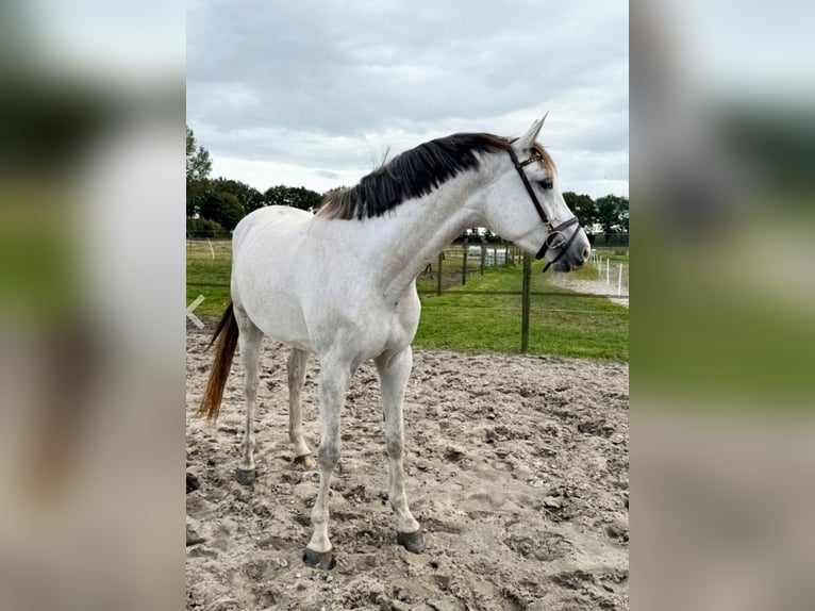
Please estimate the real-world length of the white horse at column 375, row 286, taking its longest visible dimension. 2.15 meters
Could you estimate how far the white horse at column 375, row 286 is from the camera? 2.58 meters
